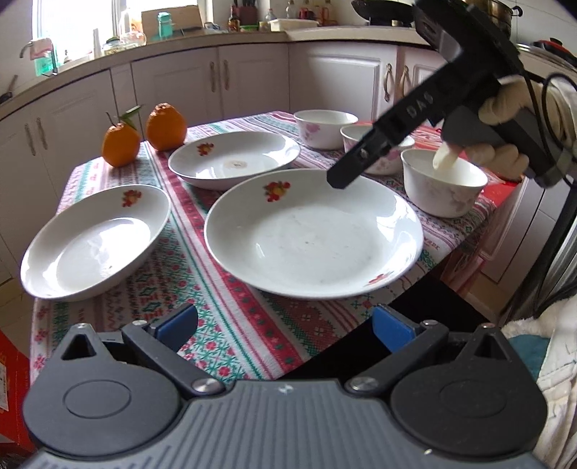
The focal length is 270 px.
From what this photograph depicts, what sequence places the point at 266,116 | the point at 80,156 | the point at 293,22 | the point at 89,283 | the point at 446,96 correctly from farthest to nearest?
1. the point at 293,22
2. the point at 80,156
3. the point at 266,116
4. the point at 89,283
5. the point at 446,96

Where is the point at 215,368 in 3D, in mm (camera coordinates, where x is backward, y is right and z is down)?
(-149, -43, 77)

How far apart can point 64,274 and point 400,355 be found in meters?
0.283

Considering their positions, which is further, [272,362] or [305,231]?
[305,231]

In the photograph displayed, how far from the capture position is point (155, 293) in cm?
19.8

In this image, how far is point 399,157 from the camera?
319 millimetres

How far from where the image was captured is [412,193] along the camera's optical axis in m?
0.274

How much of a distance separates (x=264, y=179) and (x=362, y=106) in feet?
2.813

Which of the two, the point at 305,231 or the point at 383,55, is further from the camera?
the point at 383,55

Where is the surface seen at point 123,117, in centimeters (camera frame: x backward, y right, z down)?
(-38.8, -29.9, -23.0)

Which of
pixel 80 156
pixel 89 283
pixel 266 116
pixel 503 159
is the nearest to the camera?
pixel 503 159

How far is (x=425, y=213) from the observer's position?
11.04 inches

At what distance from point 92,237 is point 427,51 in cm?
96.6

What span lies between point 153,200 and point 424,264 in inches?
11.12

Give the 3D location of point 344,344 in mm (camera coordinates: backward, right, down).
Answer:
(-168, 39, 68)

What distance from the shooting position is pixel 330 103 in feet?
3.468

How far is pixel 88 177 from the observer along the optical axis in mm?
395

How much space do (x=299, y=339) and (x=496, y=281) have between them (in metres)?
0.931

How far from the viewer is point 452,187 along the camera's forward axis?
225 millimetres

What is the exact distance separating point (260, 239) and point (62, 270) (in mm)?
209

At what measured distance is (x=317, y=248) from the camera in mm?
233

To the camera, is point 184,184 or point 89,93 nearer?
point 184,184

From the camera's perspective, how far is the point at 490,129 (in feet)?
0.484
